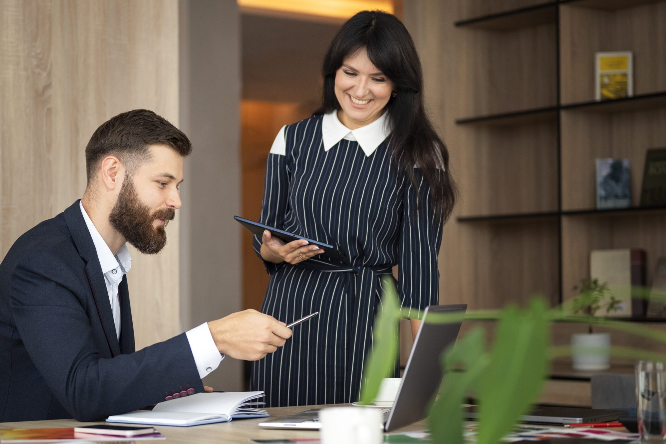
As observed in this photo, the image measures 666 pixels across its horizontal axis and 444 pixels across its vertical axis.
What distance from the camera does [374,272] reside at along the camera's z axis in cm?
217

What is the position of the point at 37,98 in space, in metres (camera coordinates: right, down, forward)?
(-0.89, -0.37, 2.59)

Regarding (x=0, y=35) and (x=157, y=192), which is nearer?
(x=157, y=192)

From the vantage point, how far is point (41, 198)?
2.56 m

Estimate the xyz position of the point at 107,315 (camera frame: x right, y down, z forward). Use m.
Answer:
(-0.45, 0.18, 1.71)

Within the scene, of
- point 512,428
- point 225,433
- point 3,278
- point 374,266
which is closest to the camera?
point 512,428

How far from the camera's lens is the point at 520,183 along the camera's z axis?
4.35 m

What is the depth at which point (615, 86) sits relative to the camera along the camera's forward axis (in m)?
3.88

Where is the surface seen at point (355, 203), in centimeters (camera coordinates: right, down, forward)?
(6, -5, 220)

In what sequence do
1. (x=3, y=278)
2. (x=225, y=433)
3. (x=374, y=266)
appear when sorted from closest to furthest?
(x=225, y=433) < (x=3, y=278) < (x=374, y=266)

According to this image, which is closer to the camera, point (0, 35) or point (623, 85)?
point (0, 35)

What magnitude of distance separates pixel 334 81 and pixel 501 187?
2234 mm

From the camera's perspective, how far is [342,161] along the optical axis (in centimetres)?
226

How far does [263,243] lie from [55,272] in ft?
2.16

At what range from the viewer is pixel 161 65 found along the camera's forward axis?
9.42 ft

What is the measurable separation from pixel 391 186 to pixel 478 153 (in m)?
2.26

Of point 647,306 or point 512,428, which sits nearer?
point 512,428

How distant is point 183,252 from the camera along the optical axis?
5095 mm

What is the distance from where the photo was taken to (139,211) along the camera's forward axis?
6.09ft

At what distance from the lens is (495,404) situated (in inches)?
25.8

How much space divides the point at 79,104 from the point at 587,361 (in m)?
2.25

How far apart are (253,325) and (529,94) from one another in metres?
3.17

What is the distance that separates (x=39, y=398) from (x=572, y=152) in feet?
9.45
